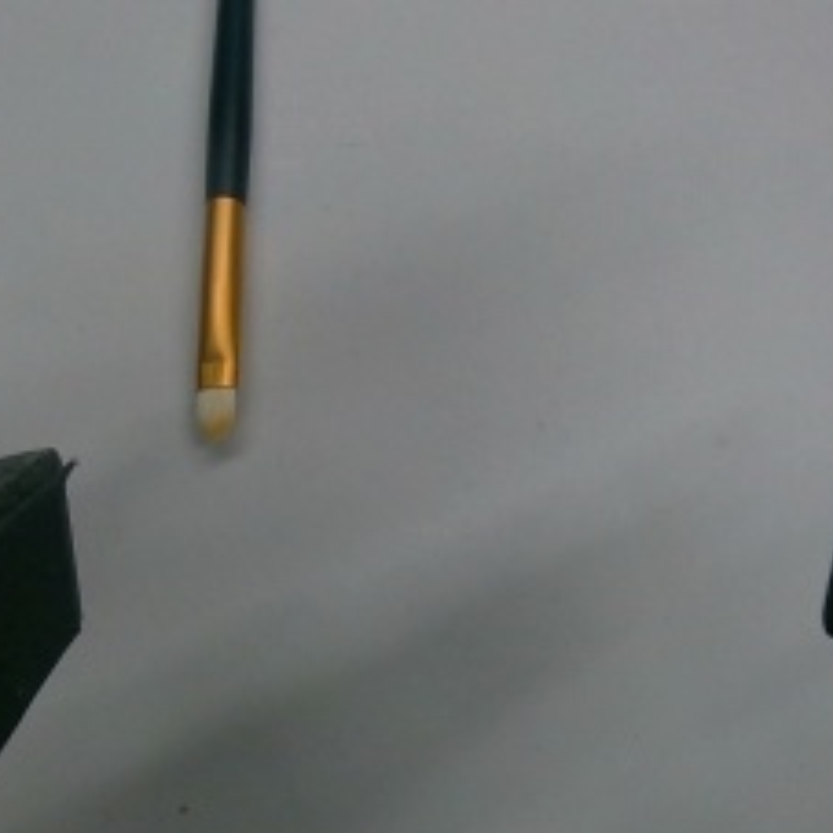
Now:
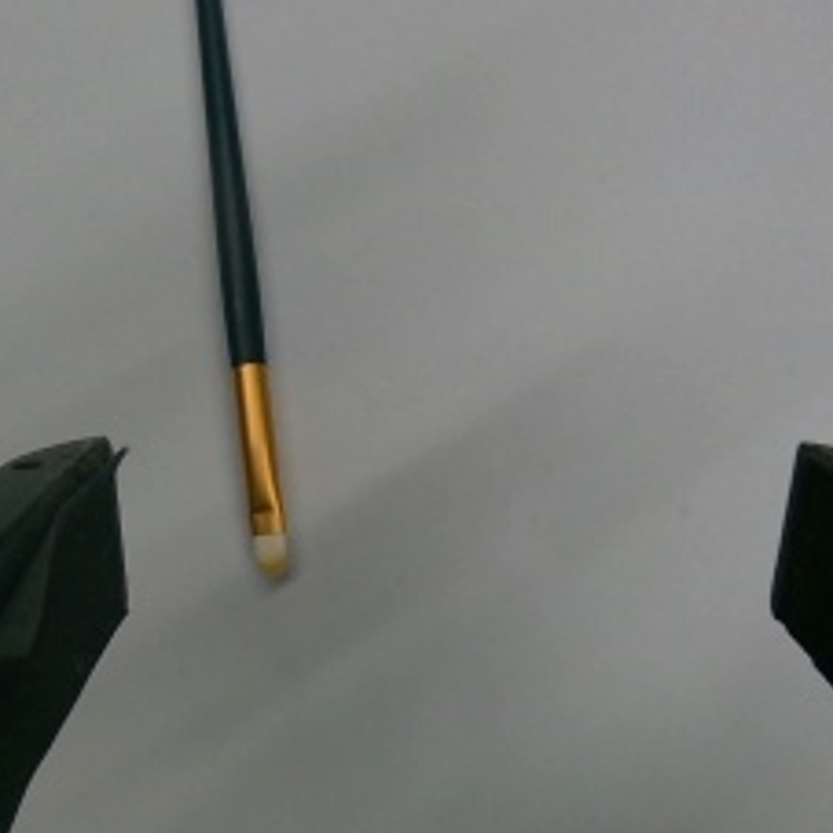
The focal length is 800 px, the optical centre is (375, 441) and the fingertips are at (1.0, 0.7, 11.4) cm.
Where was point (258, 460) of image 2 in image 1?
[217, 304]
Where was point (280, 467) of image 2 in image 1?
[244, 324]
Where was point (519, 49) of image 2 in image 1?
out of view
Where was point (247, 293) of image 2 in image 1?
[237, 126]
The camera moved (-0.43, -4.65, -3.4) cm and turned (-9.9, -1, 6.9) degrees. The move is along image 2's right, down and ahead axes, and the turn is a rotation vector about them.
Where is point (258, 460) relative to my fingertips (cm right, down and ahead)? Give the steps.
Match in image 1: (217, 304)
Lens distortion: small
Corrected for the turn = (217, 304) rotated by (9.9, 1, -6.9) degrees = (200, 177)
Disparity in y = 177 - 460 = -283 px
Pixels from centre = 177 - 441 = -264 px
Depth = (focal length * move down - pixels from centre * move ahead) / disparity = (800 * (-4.65) - (-264) * (-3.4)) / (-283) = (-3720 - 897.6) / (-283) = -4617.6 / (-283) = 16.3 cm
Right of the camera = (x - centre x) * depth / focal length = (258 - 375) * 16.3 / 800 = -2.4 cm
Down from the camera = (y - centre y) * depth / focal length = (460 - 441) * 16.3 / 800 = 0.4 cm
Offset = (right, down, depth) - fingertips = (-2.4, 0.4, 16.3) - (1.0, 0.7, 11.4) = (-3.4, -0.3, 4.9) cm
Is that point where the fingertips would close? no
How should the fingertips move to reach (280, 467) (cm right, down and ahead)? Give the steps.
Match in image 1: (244, 324)
Lens distortion: small
Corrected for the turn = (244, 324) rotated by (9.9, 1, -6.9) degrees = (231, 195)
Disparity in y = 195 - 467 = -272 px
Pixels from centre = 195 - 441 = -246 px
Depth = (focal length * move down - pixels from centre * move ahead) / disparity = (800 * (-4.65) - (-246) * (-3.4)) / (-272) = (-3720 - 836.4) / (-272) = -4556.4 / (-272) = 16.8 cm
Right of the camera = (x - centre x) * depth / focal length = (280 - 375) * 16.8 / 800 = -2.0 cm
Down from the camera = (y - centre y) * depth / focal length = (467 - 441) * 16.8 / 800 = 0.5 cm
Offset = (right, down, depth) - fingertips = (-2.0, 0.5, 16.8) - (1.0, 0.7, 11.4) = (-3.0, -0.2, 5.4) cm
Is that point where the fingertips would close? no
